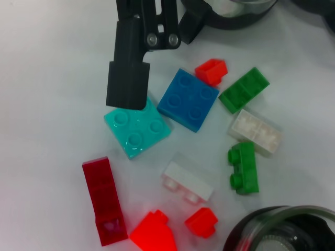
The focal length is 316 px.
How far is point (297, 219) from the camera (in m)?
0.191
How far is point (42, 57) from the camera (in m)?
0.208
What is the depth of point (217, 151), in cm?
21.1
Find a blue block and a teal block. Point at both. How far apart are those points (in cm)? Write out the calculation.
Blue block: at (188, 100), depth ≈ 20.6 cm
Teal block: at (137, 130), depth ≈ 19.9 cm
Gap across the image ≈ 3.8 cm
Depth gap = 20.6 - 19.9 = 0.7 cm
Total distance = √(gap across the image² + depth gap²) = √(3.8² + 0.7²) = 3.9 cm
